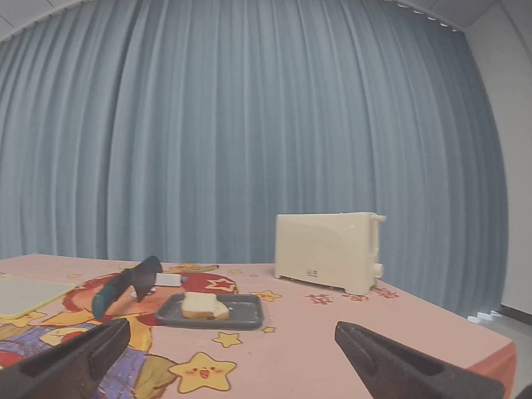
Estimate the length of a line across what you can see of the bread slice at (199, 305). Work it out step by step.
Real size ≈ 5.0 cm
Edges: (181, 304), (216, 307)
Size in the image = √((216 − 181)² + (307 − 304)²) = 35 px
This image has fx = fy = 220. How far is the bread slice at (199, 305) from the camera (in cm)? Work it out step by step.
Distance = focal length × real size / size in the image = 220 × 5.0 / 35 = 31.4 cm
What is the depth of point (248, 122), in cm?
116.6
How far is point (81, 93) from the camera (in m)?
1.201
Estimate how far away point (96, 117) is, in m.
1.191
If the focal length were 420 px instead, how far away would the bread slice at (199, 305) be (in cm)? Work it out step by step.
Distance = focal length × real size / size in the image = 420 × 5.0 / 35 = 60.0 cm
